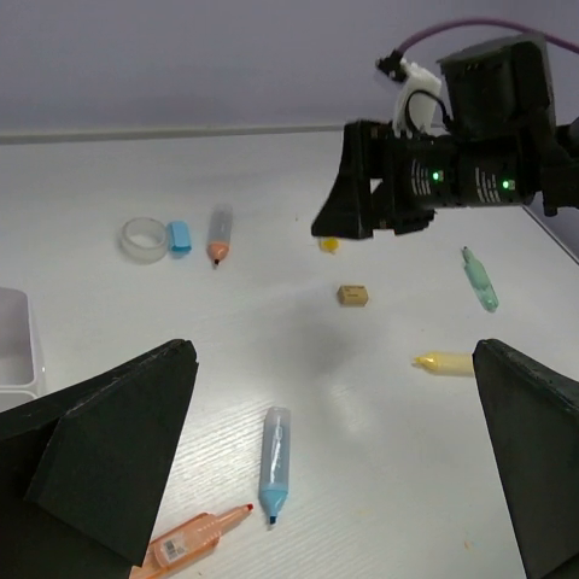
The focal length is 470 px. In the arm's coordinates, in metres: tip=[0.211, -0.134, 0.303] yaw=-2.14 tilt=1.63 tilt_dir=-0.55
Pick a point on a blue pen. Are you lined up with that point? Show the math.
Blue pen: at (274, 463)
Going straight down, the gripper lands at: (222, 569)
Error right in the image: about 0.030 m
Error up in the image: about 0.082 m
Image right, in the arm's axes = (cos(yaw), sin(yaw)) = (cos(-2.14), sin(-2.14)) = (-0.539, -0.842)
Image up, in the arm's axes = (-sin(yaw), cos(yaw)) = (0.842, -0.539)
Move = error right * image right + error up * image up = 0.030 * (-0.539, -0.842) + 0.082 * (0.842, -0.539) = (0.053, -0.069) m
Goal = tip + move = (0.211, -0.134) + (0.053, -0.069) = (0.264, -0.203) m
Length of the move = sqrt(0.053^2 + (-0.069)^2) = 0.087 m
Lined up (within 0.02 m)? 0.087 >= 0.02, so no
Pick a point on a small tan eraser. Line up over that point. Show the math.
Small tan eraser: at (350, 294)
Going straight down, the gripper lands at: (222, 569)
Error right in the image: about 0.099 m
Error up in the image: about 0.297 m
Image right, in the arm's axes = (cos(yaw), sin(yaw)) = (cos(-2.14), sin(-2.14)) = (-0.539, -0.842)
Image up, in the arm's axes = (-sin(yaw), cos(yaw)) = (0.842, -0.539)
Move = error right * image right + error up * image up = 0.099 * (-0.539, -0.842) + 0.297 * (0.842, -0.539) = (0.197, -0.243) m
Goal = tip + move = (0.211, -0.134) + (0.197, -0.243) = (0.408, -0.377) m
Length of the move = sqrt(0.197^2 + (-0.243)^2) = 0.313 m
Lined up before moving (within 0.02 m)? 0.313 >= 0.02, so no
